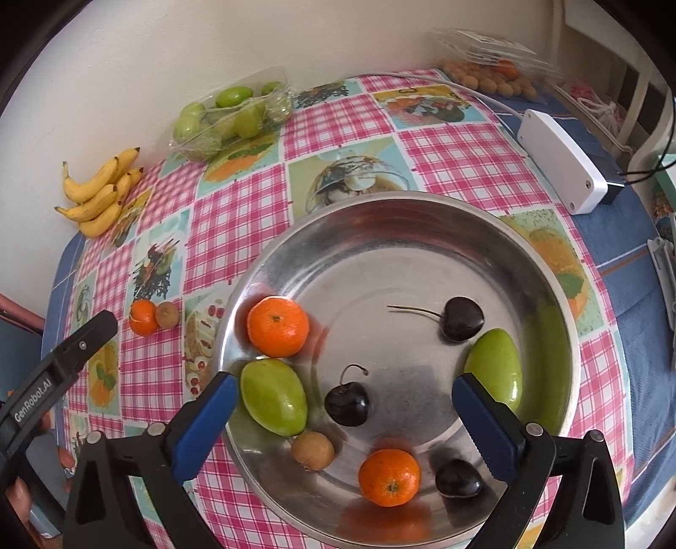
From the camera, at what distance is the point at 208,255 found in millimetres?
234

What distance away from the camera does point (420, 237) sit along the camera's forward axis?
7.07 inches

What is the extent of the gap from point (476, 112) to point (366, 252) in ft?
0.798

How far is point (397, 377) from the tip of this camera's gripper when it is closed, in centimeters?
4.9

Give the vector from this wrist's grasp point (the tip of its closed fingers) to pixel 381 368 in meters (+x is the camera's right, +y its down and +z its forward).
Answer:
(0.024, 0.010, 0.036)

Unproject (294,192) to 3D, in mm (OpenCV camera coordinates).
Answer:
(-46, -101, 232)

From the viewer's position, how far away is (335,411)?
14.4cm

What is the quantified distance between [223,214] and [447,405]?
0.884ft

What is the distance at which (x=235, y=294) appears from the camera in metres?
0.169

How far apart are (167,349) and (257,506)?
16.5 cm

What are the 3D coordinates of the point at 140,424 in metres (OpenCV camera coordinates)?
(-0.215, 0.135, 0.188)

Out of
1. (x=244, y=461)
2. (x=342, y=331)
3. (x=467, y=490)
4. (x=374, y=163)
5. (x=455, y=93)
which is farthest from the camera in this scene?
(x=455, y=93)

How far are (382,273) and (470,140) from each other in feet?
0.610

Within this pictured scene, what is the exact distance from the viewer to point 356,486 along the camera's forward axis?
0.139 metres

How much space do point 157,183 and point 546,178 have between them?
0.548m

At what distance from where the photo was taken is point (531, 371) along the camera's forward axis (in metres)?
0.133

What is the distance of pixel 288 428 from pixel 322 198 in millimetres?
188

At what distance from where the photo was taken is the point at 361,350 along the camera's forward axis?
17.2cm

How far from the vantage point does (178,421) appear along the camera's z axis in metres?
0.069

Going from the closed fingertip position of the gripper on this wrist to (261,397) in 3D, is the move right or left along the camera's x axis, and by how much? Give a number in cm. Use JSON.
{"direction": "left", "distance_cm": 5.0}

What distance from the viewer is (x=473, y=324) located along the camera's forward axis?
0.142 m

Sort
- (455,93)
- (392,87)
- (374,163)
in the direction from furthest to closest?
(392,87) → (455,93) → (374,163)

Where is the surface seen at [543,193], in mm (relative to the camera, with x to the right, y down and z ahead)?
(193, -100, 178)

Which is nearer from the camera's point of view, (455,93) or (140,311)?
(140,311)

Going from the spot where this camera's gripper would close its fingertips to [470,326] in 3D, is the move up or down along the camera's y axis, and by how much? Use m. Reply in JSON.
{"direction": "up", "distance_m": 0.019}

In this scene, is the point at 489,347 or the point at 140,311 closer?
the point at 489,347

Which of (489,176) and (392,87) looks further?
(392,87)
